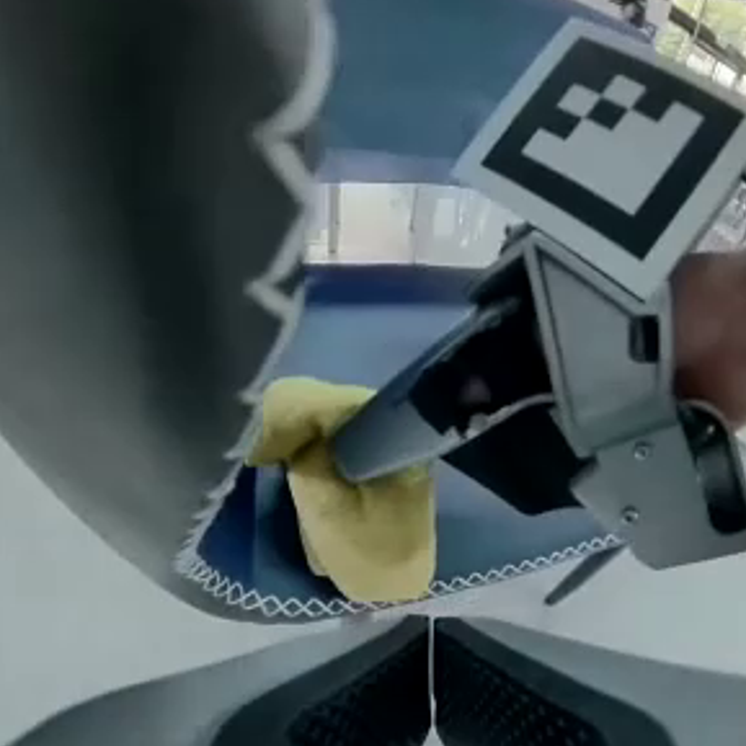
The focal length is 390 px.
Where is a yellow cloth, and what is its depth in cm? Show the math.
Location: (367, 540)
Endpoints: (287, 380), (418, 596)
Apparent span = √((418 − 287)² + (596 − 380)²) = 253 px
Actual span ≈ 12.4 cm
Depth = focal length × actual span ÷ apparent span = 390 × 12.4 ÷ 253 = 19.1 cm
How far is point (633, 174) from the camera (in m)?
0.10
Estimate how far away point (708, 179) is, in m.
0.09
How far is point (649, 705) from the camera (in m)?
0.05
